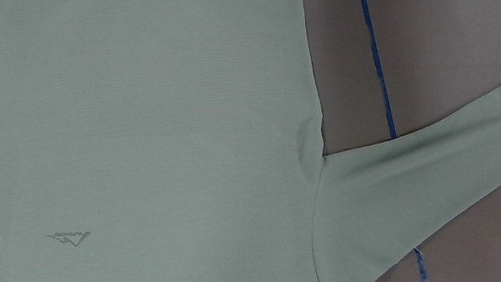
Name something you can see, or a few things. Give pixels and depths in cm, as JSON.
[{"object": "green long-sleeve shirt", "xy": [151, 194], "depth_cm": 80.4}]
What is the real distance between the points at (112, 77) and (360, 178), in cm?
39.6
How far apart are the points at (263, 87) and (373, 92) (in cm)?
17.4
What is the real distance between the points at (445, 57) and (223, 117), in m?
0.389
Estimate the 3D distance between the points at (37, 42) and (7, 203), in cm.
26.0
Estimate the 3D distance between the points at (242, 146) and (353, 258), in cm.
21.5
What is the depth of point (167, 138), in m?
0.846
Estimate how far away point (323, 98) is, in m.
0.889
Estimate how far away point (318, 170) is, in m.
0.833
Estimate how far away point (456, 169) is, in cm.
85.4
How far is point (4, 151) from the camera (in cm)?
83.5
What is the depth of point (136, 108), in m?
0.865
